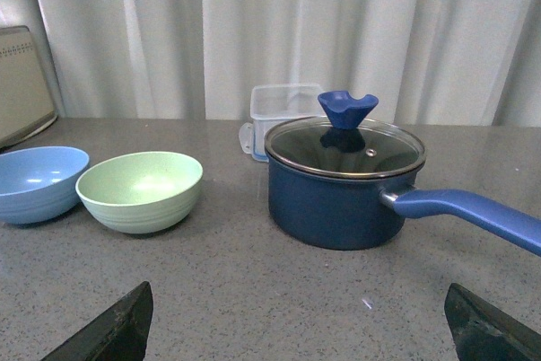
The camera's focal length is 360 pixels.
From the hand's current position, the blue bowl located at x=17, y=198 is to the left.
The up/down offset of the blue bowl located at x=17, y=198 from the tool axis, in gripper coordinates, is 9.9 centimeters down.
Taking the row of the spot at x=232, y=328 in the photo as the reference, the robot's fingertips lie above it.
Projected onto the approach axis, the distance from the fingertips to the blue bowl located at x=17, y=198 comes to 24.2 centimeters.
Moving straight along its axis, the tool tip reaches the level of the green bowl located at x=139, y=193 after 31.6 centimeters.
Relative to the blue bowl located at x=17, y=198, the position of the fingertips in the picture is lower.
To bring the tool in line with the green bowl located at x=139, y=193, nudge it left.
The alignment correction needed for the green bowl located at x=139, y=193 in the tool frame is 16.1 centimeters left and 13.1 centimeters down.
